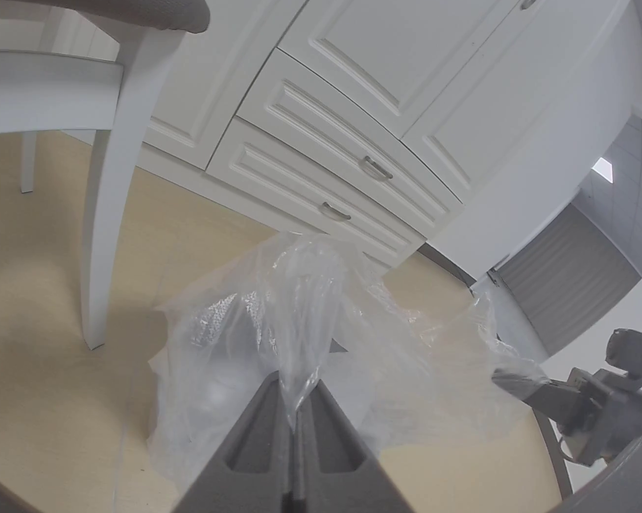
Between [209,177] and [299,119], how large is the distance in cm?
29.5

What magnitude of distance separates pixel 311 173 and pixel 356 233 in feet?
0.921

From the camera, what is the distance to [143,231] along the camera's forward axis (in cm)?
46.8

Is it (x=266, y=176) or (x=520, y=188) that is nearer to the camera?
(x=266, y=176)

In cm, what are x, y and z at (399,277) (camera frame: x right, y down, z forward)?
(38.5, 10.3, 123.4)

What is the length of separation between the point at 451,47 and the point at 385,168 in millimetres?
373

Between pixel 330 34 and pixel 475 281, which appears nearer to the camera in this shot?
pixel 330 34

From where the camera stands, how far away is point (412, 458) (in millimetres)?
526

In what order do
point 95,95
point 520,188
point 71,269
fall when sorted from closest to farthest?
point 95,95, point 71,269, point 520,188

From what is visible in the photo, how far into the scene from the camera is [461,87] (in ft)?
1.844

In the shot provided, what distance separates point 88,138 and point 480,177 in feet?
3.984

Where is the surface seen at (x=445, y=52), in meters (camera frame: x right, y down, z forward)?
(0.328, -0.499, 0.492)

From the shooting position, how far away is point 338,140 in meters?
0.615

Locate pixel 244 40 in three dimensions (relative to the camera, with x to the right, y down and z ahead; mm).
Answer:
(-151, -460, 416)

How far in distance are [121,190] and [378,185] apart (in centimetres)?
68.4

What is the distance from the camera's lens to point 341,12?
16.06 inches

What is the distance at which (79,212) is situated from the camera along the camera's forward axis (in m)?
0.374

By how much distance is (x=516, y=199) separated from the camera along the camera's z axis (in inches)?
63.44

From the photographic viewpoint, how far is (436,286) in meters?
1.572

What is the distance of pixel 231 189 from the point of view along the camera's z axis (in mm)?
682

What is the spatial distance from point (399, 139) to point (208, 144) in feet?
1.666

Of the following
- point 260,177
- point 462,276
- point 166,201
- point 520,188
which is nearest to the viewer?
point 166,201

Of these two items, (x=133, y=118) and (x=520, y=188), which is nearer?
(x=133, y=118)
